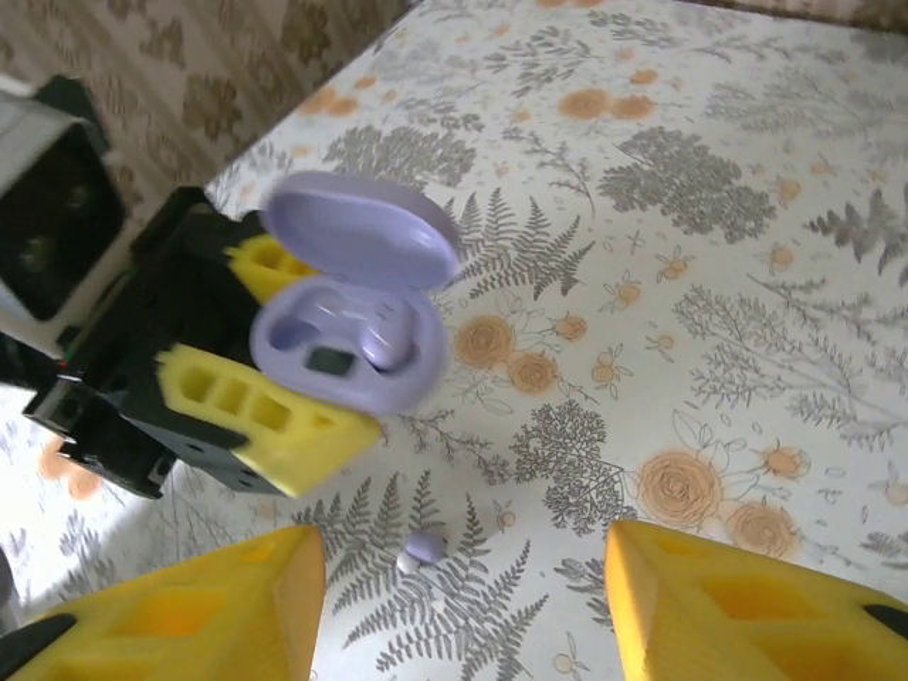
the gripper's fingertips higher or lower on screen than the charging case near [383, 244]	Lower
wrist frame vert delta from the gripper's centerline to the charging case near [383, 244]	Up 1.1 inches
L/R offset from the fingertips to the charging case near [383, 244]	Left 0.9 inches
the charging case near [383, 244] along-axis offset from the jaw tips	3.7 inches
